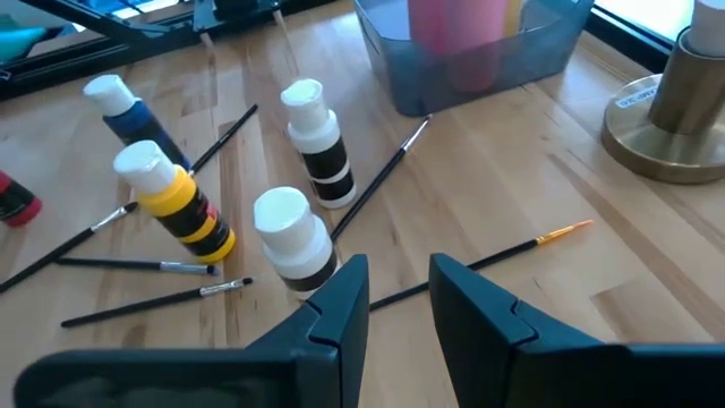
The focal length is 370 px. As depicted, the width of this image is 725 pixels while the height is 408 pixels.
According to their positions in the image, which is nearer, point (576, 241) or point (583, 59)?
point (576, 241)

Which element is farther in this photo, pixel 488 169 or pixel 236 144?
pixel 236 144

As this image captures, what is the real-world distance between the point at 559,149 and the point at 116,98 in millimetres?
350

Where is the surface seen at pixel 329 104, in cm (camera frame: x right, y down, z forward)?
(-4.3, -10.4, 38.3)

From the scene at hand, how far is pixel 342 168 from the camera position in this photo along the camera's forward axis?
266mm

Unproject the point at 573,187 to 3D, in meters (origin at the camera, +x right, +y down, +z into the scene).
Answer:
(0.150, -0.012, 0.270)

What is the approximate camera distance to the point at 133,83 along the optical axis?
484 millimetres

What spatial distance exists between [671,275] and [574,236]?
0.06m

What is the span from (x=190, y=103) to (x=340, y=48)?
0.624 ft

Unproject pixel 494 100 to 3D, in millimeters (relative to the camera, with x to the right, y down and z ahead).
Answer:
(117, -98, 344)

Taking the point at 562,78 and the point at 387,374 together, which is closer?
the point at 387,374

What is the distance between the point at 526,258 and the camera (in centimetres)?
24.1

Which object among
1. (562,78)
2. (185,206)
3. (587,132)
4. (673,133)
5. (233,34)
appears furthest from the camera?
(233,34)

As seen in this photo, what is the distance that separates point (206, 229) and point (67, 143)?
297mm

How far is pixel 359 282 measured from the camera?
0.08 meters

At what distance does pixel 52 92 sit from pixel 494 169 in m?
0.59

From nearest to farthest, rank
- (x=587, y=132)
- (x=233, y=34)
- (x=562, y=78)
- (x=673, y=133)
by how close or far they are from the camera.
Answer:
(x=673, y=133) < (x=587, y=132) < (x=562, y=78) < (x=233, y=34)

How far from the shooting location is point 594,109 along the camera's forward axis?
31.6cm

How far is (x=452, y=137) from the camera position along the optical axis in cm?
32.3

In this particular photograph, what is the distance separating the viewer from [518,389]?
5.7 centimetres

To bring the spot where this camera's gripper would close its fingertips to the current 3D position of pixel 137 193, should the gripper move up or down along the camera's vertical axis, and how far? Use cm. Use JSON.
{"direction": "up", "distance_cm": 2.5}

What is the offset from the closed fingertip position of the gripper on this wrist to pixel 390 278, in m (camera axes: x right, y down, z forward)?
(0.003, 0.031, 0.138)

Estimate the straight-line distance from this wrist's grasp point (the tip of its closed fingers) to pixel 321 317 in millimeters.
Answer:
47

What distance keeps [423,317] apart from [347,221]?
0.305 ft

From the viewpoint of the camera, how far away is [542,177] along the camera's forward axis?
0.28 metres

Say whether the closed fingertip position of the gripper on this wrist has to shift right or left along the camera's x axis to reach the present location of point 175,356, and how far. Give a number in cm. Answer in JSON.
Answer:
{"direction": "left", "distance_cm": 2.9}

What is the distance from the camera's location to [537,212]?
26.1cm
